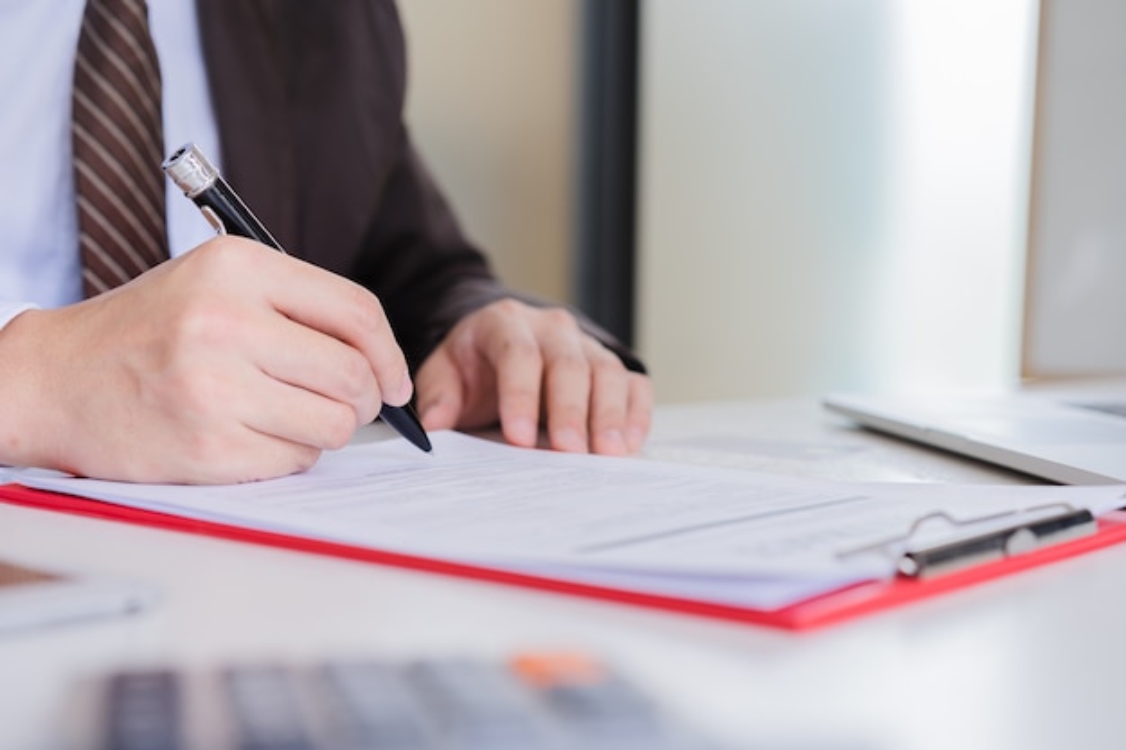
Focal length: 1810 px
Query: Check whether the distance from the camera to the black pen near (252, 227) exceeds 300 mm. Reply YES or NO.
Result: YES.
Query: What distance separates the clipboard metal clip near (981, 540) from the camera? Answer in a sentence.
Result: The distance between the lens and the clipboard metal clip near (981, 540) is 524 mm.
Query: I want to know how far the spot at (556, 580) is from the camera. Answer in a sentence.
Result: The distance from the camera to the spot at (556, 580) is 503 mm.
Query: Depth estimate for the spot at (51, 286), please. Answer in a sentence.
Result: The distance between the camera and the spot at (51, 286) comes out to 903 mm.
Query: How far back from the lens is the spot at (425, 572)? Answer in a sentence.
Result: In camera coordinates, the spot at (425, 572) has a depth of 520 mm.
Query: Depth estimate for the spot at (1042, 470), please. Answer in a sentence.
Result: Along the camera's viewing axis, the spot at (1042, 470) is 685 mm out.
